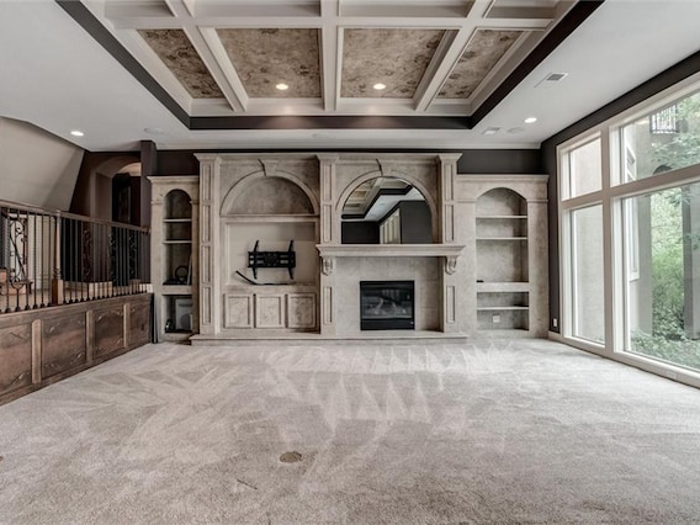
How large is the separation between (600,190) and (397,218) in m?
2.79

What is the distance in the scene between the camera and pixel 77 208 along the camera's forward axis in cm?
676

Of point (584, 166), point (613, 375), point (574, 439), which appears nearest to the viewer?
point (574, 439)

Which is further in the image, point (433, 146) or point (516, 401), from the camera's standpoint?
point (433, 146)

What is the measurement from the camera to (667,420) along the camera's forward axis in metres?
3.03

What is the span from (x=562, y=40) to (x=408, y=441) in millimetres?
3479

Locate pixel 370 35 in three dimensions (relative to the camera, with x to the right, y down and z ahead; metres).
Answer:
(0.19, -2.16, 3.81)

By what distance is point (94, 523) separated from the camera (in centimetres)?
177

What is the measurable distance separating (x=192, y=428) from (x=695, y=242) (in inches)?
189

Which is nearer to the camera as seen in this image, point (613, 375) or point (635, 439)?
point (635, 439)

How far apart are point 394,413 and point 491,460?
0.88m

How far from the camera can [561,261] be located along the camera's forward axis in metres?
6.05

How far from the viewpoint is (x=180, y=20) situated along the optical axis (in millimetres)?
3308

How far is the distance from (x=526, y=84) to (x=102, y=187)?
22.0ft

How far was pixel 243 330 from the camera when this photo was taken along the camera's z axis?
606 centimetres

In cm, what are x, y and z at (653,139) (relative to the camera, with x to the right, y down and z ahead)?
(329, -133, 445)

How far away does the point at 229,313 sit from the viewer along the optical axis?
6095 mm

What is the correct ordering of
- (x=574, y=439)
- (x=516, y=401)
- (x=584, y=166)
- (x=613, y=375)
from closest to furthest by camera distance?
(x=574, y=439) < (x=516, y=401) < (x=613, y=375) < (x=584, y=166)

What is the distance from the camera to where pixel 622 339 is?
493cm

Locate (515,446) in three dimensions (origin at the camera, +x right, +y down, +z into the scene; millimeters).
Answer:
(1044, 1165, 2561)

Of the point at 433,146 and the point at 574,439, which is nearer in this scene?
the point at 574,439

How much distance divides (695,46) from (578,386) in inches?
127

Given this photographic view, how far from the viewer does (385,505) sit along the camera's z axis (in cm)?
193
